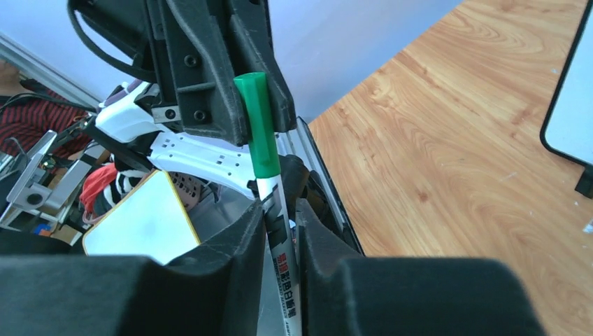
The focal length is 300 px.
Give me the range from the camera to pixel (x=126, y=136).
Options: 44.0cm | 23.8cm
44.0cm
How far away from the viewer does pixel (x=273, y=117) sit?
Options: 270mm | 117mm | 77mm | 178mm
117mm
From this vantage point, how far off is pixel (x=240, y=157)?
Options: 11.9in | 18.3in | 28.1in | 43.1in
18.3in
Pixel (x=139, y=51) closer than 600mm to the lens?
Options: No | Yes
Yes
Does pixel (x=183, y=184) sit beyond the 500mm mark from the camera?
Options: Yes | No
Yes
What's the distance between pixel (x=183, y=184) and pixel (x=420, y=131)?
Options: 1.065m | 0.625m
0.625m
